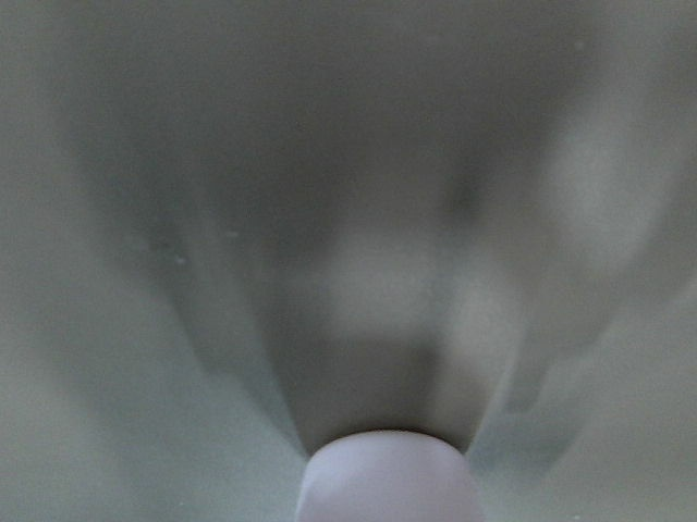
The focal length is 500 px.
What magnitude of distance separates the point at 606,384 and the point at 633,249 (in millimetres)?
55

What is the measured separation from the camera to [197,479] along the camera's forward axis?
0.192 m

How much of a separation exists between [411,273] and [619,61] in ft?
0.185

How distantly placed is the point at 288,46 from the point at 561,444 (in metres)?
0.157

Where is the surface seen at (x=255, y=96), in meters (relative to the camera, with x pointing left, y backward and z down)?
(0.016, -0.084, -0.027)

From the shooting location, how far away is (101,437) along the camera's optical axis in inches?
6.66

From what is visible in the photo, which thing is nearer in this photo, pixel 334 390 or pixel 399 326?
pixel 399 326

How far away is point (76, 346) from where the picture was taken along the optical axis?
134mm

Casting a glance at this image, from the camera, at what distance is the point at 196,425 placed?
163 millimetres

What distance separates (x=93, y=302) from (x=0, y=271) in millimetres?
20

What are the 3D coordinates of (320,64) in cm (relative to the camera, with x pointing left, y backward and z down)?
(0.5, -8.1, -3.1)

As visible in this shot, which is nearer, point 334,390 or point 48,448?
point 334,390

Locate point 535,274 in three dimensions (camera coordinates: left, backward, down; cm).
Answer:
(-4.2, -11.4, 0.3)

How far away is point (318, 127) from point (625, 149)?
5.5cm

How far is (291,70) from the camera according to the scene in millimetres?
81

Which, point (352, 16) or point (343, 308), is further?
point (343, 308)

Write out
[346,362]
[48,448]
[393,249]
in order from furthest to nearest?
[48,448] → [346,362] → [393,249]

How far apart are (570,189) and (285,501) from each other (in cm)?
17.3

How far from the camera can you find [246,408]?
6.11 inches

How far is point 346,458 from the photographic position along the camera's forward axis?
153mm

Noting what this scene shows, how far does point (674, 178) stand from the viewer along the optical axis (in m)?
0.095

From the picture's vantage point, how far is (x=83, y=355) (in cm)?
13.6

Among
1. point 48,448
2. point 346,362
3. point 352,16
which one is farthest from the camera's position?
point 48,448
